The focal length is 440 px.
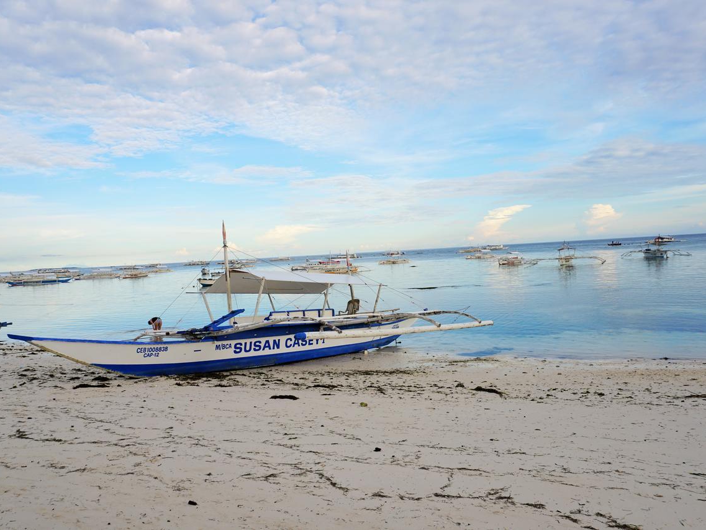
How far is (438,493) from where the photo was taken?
178 inches

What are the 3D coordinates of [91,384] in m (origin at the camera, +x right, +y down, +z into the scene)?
(-6.35, 2.92, 10.58)

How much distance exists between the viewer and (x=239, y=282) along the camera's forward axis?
13.3 m

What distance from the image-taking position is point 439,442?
20.3 ft

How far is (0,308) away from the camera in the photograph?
3713cm

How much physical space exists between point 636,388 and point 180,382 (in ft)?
35.0

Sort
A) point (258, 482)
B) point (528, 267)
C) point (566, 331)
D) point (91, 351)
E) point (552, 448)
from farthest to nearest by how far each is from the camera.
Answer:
point (528, 267) → point (566, 331) → point (91, 351) → point (552, 448) → point (258, 482)

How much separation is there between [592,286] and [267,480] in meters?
39.0

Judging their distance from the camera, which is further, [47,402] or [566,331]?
[566,331]

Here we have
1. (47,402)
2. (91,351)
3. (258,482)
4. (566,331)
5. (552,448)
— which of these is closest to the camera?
(258,482)

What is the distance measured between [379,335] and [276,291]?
392 cm

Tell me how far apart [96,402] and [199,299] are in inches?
1399

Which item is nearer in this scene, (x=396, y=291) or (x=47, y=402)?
(x=47, y=402)

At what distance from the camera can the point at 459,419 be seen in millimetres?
7338

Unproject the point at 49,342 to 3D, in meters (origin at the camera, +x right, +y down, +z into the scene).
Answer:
(-6.97, 1.80, 10.00)

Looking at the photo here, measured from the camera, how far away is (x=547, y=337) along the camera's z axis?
18550mm

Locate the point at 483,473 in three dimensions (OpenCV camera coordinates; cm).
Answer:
(148, 238, 504)

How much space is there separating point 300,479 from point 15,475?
3243 millimetres

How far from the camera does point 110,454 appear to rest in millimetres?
5601

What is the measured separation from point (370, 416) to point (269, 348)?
591 cm

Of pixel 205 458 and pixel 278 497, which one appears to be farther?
pixel 205 458

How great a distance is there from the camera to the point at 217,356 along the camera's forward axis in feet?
38.9

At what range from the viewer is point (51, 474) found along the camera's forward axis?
16.3 ft
